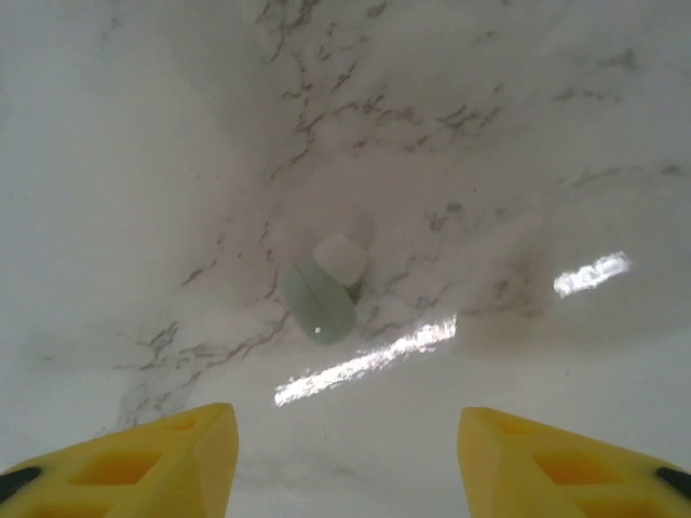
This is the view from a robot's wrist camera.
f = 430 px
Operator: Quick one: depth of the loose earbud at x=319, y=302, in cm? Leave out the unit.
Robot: 11.1
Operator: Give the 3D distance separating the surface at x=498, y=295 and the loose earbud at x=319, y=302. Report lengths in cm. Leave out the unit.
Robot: 4.4
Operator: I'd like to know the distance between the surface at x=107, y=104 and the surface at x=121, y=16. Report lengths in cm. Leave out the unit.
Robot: 2.0
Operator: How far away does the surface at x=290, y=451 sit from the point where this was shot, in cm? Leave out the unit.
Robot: 13.5
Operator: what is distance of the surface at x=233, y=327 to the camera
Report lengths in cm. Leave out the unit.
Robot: 12.0
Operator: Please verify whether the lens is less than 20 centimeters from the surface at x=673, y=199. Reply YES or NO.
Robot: YES
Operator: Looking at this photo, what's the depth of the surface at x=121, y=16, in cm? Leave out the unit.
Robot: 9.3
